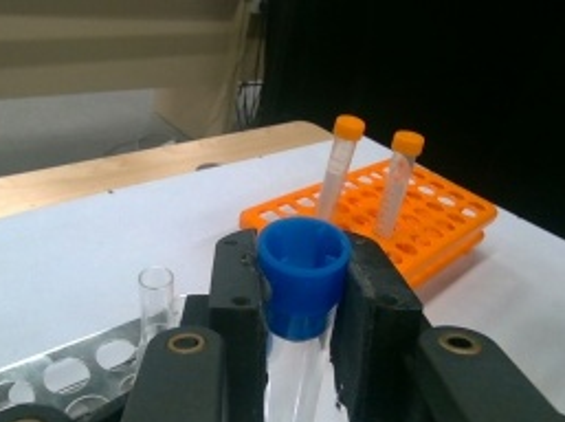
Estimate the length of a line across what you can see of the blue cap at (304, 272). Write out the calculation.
Actual span ≈ 2.6 cm
Endpoints: (304, 218), (304, 339)
Span in pixels = 339 - 218 = 121 px
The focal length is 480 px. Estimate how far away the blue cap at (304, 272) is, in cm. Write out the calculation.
Distance from the camera = focal length · actual span / span in pixels = 480 · 2.6 / 121 = 10.3 cm
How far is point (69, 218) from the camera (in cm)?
41.8
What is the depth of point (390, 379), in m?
0.08
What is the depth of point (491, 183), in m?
1.13
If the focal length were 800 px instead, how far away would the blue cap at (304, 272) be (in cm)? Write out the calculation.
Distance from the camera = focal length · actual span / span in pixels = 800 · 2.6 / 121 = 17.2 cm
